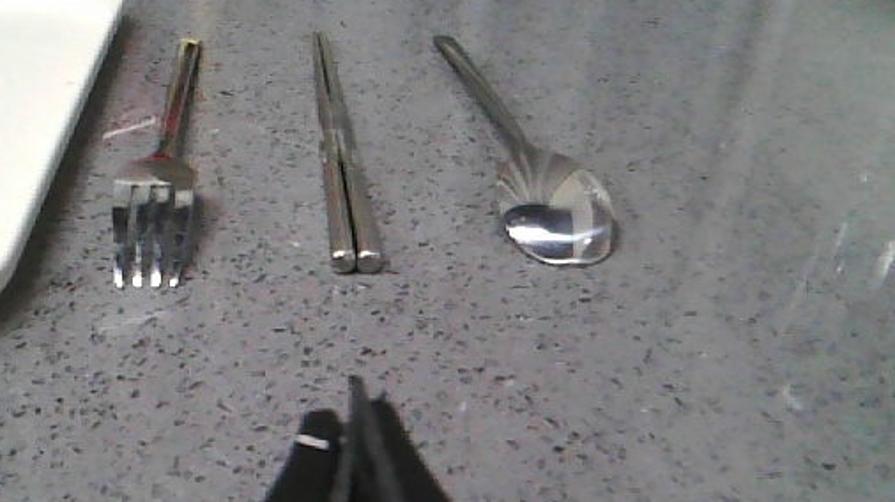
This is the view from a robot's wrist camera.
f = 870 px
Tell me how far the end effector's fingertips are from the chopsticks located at <344, 161>.
A) 0.30 metres
B) 0.19 metres
Answer: B) 0.19 metres
In this wrist-cam shot, is the spoon located at <529, 161> right of the fingers?
A) Yes
B) No
Answer: A) Yes
The fork located at <160, 179> on the left side of the tool?
A) No
B) Yes
Answer: B) Yes
How much approach distance remains between the fingertips and the spoon located at <529, 161>?
A) 0.30 metres
B) 0.50 metres
C) 0.18 metres
D) 0.11 metres
Answer: C) 0.18 metres
